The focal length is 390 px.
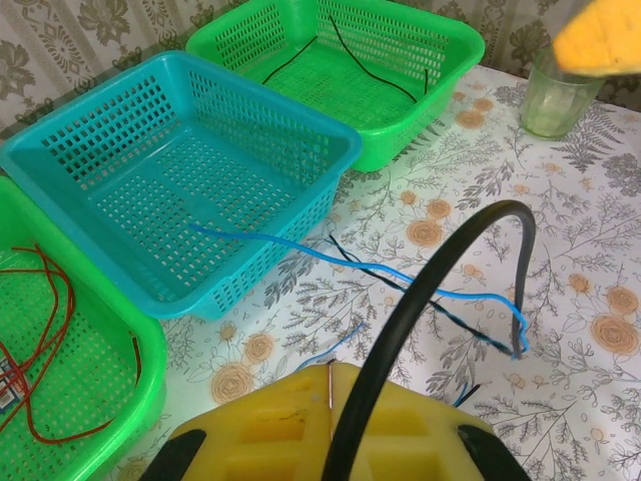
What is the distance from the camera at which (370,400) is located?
0.06 metres

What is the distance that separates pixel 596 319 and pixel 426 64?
40.9 centimetres

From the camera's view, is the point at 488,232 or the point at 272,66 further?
the point at 272,66

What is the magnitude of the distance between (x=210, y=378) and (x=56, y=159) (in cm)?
34.2

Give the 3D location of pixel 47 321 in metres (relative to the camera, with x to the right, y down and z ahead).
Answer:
(-0.298, 0.086, 0.417)

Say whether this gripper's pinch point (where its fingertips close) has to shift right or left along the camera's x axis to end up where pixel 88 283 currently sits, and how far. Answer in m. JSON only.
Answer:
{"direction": "left", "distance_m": 0.208}

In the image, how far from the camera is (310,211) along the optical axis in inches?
16.00

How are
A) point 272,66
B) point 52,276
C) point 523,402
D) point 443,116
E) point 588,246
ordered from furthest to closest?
point 272,66 > point 443,116 > point 52,276 > point 588,246 > point 523,402

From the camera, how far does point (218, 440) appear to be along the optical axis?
6.2cm

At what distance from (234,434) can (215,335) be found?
351mm

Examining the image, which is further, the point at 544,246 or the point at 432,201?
the point at 432,201

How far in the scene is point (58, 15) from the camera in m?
0.46

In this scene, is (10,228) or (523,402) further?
(10,228)

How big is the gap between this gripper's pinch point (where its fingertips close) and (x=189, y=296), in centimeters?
23.4

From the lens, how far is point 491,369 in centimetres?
35.2

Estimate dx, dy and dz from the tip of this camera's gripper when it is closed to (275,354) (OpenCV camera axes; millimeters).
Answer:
(-48, 75, 285)

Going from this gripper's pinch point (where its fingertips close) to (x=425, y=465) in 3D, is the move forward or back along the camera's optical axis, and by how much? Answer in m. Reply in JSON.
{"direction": "back", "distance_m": 0.034}

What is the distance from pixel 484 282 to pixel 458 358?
89mm

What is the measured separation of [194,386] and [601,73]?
0.38 meters

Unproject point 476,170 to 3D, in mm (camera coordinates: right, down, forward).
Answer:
(194, -90, 496)

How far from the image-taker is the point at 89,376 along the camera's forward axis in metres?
0.38

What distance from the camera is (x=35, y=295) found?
439 millimetres

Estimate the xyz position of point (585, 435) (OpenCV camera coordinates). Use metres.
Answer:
(0.213, 0.158, 0.315)

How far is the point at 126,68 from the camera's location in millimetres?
554

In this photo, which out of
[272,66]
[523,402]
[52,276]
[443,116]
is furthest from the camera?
[272,66]

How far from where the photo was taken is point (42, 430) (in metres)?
0.35

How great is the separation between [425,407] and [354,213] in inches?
16.04
